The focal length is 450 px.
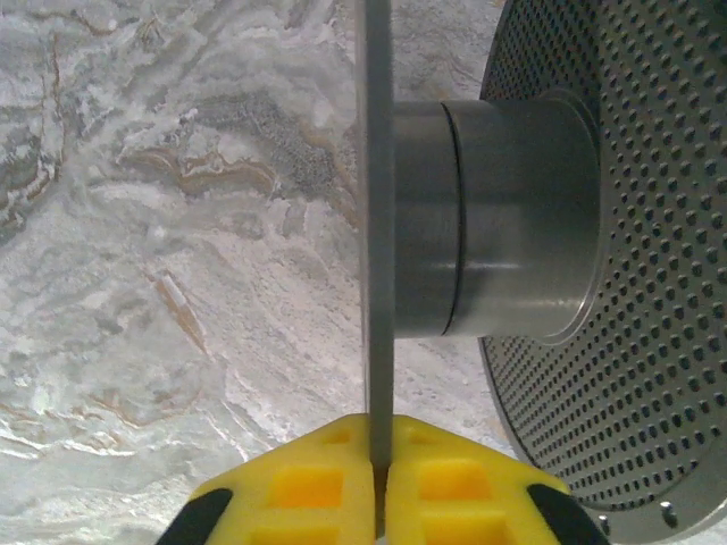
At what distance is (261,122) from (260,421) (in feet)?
0.572

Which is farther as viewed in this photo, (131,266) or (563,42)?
(131,266)

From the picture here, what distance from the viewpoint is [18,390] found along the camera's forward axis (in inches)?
10.17

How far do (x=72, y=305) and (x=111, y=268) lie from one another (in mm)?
32

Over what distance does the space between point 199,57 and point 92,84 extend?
6.1 centimetres

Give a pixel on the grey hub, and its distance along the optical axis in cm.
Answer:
[500,217], 14.3 cm

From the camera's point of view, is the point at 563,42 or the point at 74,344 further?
the point at 74,344

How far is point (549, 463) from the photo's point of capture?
0.543 ft

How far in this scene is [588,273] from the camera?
14.2 cm

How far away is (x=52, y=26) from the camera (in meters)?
0.242

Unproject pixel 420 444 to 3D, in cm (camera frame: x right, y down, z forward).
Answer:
(0.9, 3.0, 7.7)

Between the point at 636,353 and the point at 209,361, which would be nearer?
the point at 636,353

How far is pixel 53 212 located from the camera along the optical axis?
251 millimetres

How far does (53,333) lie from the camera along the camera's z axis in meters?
0.256

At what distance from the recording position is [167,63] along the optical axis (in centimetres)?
24.6

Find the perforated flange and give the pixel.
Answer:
[636, 283]

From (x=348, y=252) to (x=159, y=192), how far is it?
0.369 feet

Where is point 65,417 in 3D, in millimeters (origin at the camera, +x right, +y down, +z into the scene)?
(-180, 85, 261)

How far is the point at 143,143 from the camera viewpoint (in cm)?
24.9
